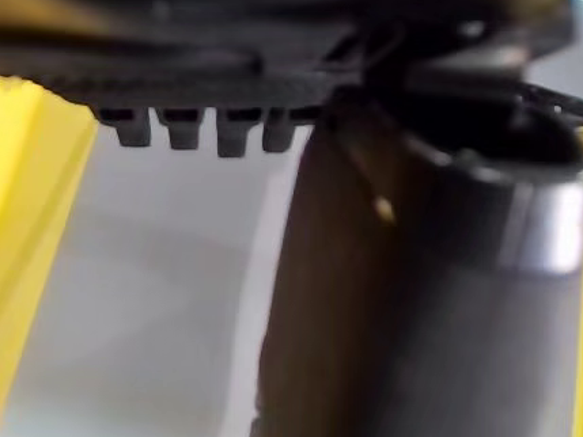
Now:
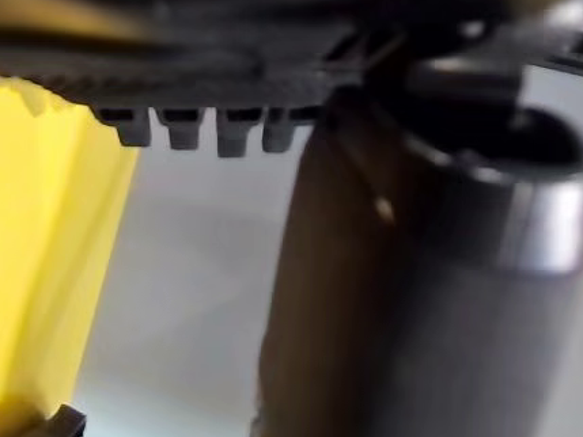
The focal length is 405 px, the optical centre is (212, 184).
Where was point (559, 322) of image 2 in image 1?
on the gripper
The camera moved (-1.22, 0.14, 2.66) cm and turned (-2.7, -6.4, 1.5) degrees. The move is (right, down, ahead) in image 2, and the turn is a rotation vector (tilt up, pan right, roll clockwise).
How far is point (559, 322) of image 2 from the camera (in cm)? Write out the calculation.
In image 1: it moves with the camera, so can't triangulate
Estimated depth ~ 4.3 cm
